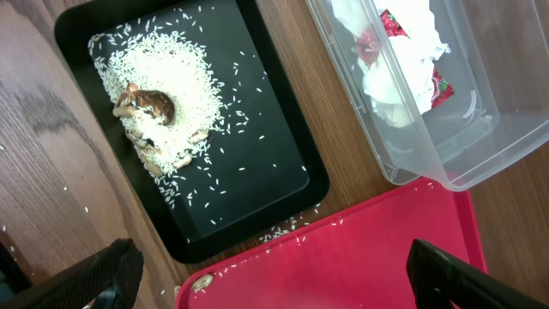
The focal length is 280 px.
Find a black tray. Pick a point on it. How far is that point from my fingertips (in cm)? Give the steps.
Where the fingertips would meet: pixel (271, 253), depth ≈ 9.5 cm
Black tray: pixel (271, 192), depth ≈ 34.0 cm
Ahead = object depth − fingertip depth = 34.0 − 9.5 = 24.5 cm
Right of the fingertips ≈ -0.3 cm
Down from the fingertips ≈ 1.2 cm
Distance = √(ahead² + right² + down²) = √(24.5² + (-0.3)² + 1.2²) = 24.5 cm
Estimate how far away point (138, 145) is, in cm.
30.2
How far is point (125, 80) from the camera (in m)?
0.297
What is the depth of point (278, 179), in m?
0.340
